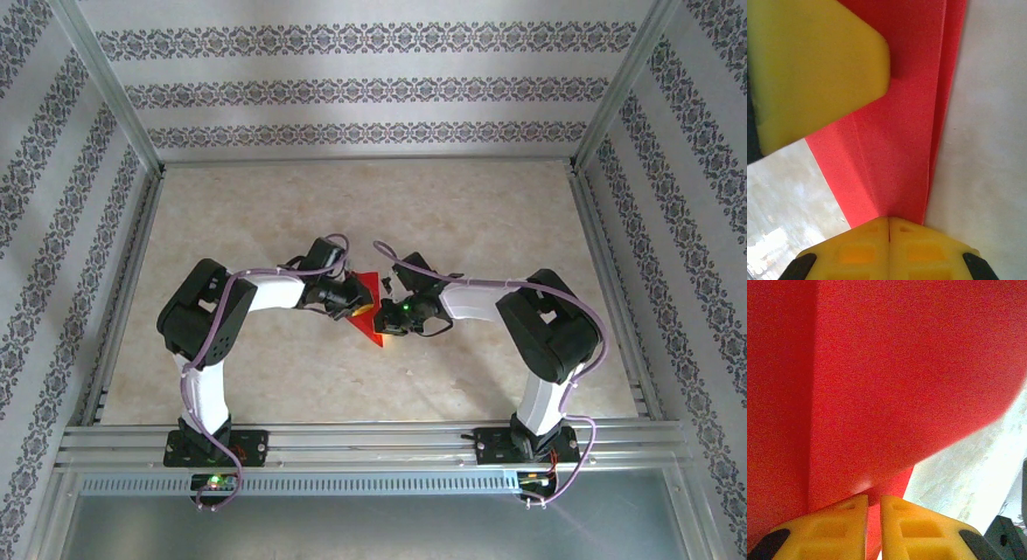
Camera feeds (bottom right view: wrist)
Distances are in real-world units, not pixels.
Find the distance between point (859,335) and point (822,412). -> 2.2 centimeters
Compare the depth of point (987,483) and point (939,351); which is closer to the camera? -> point (939,351)
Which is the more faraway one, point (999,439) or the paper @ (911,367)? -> point (999,439)
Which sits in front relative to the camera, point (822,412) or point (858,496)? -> point (822,412)
